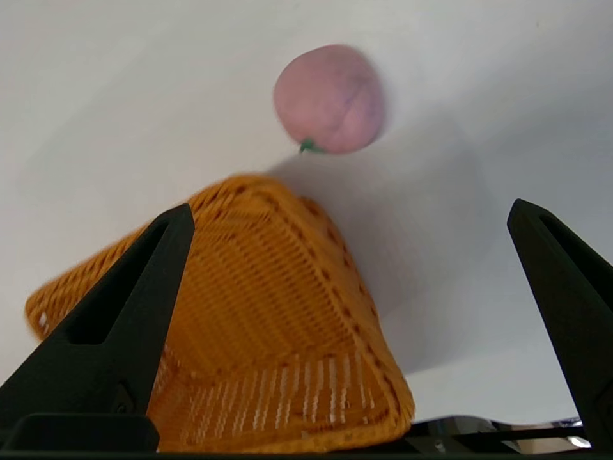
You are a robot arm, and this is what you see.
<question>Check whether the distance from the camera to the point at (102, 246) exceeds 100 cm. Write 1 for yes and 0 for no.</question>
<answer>0</answer>
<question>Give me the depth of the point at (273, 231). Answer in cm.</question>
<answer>I'd estimate 33.4 cm.</answer>
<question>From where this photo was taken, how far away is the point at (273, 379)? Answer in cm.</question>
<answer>I'd say 36.5 cm.</answer>
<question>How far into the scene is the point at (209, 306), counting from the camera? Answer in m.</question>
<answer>Roughly 0.379 m from the viewpoint.</answer>
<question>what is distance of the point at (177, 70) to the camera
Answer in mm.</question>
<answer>I'd estimate 336 mm.</answer>
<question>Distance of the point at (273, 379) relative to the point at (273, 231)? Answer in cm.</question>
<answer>~13.4 cm</answer>
